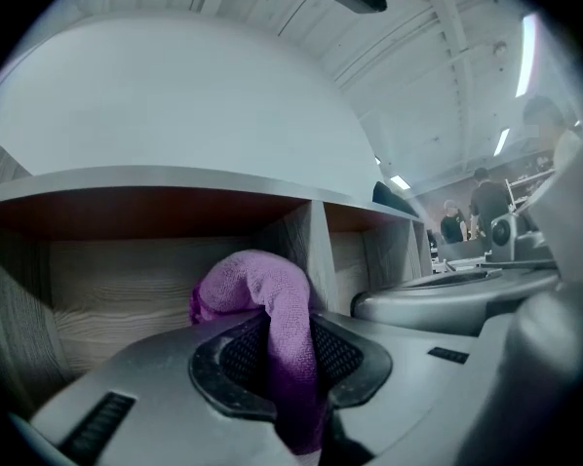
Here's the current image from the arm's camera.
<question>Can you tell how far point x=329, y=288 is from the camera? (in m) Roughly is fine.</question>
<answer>0.10m.</answer>
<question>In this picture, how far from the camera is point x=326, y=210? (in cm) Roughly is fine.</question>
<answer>14cm.</answer>
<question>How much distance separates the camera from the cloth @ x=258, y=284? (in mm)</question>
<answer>93mm.</answer>
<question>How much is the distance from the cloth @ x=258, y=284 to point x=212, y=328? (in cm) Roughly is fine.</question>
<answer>4cm.</answer>
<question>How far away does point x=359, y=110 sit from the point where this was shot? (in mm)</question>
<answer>1378mm.</answer>
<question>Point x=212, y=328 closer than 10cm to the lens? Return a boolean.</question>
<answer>True</answer>
